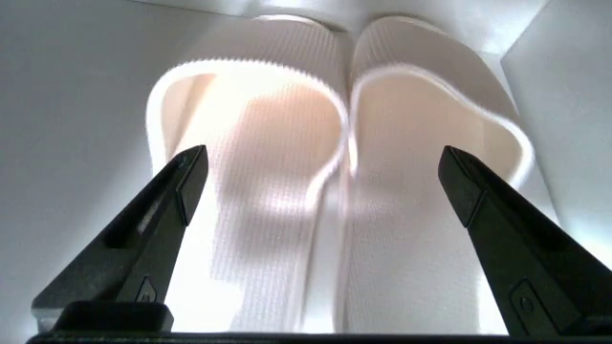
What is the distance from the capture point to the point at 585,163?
188 mm

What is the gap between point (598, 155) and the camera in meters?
0.179

